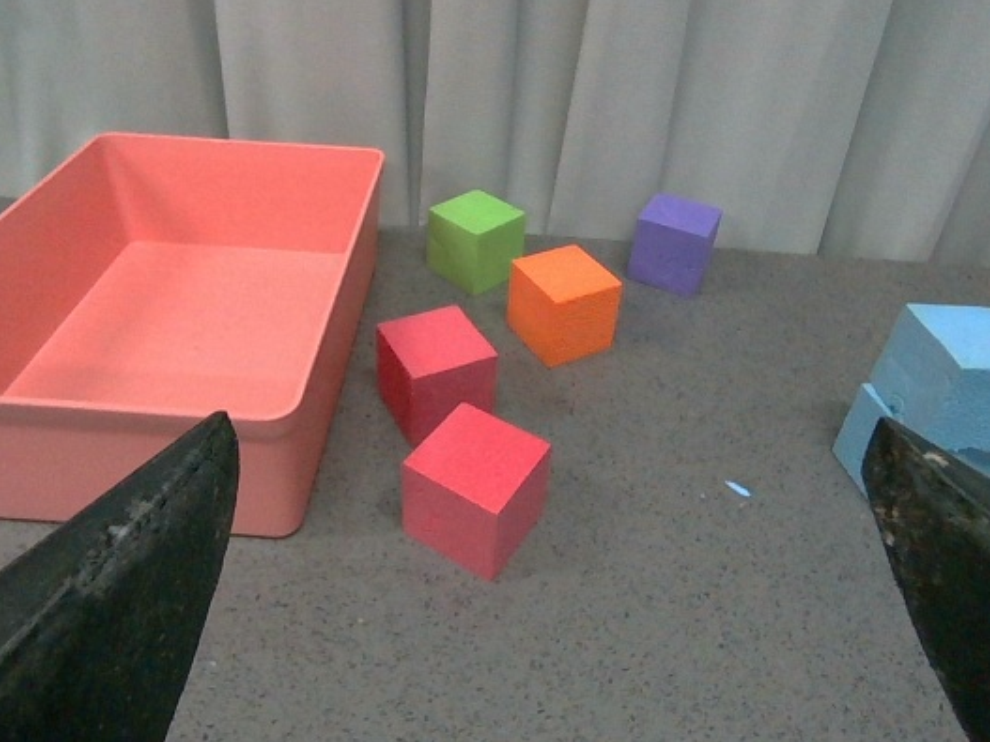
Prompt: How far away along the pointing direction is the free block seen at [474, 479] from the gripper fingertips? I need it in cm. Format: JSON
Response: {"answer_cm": 21.4}

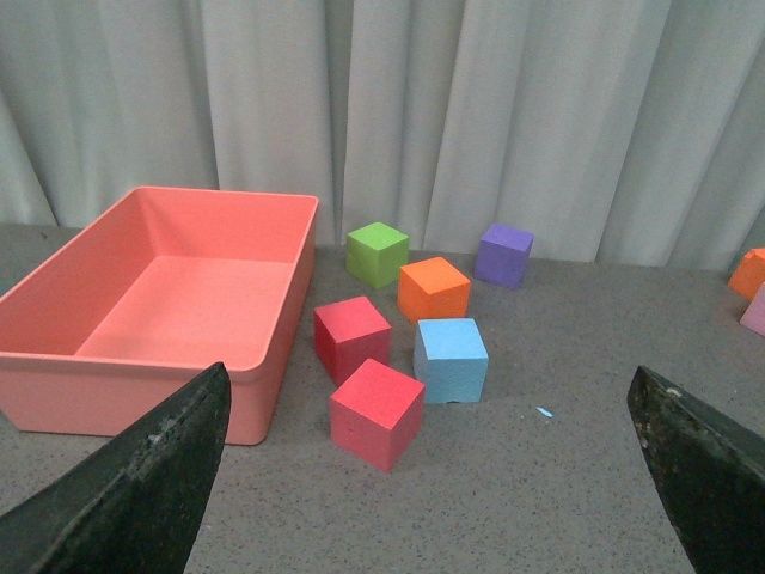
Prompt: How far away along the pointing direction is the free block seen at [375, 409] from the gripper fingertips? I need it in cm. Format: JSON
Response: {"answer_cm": 21.0}

